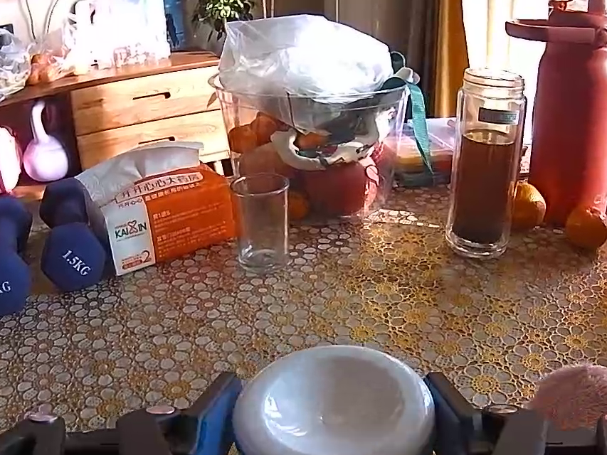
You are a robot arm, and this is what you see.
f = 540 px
Operator: Kindly provide the distance between the red bottle seen at (576, 102) and the dark-filled jar seen at (484, 173). (in cm) Return JSON.
Robot: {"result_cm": 14.7}
Operator: is the dark-filled jar over 4 centimeters wide
Return JSON.
Robot: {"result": true}
Operator: Say which is nearer to the lens: the container or the dark-filled jar. Return JSON.
Robot: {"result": "container"}
Operator: how far away is the red bottle from the camera in this shot
(in cm) Return JSON.
Robot: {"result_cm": 50.2}
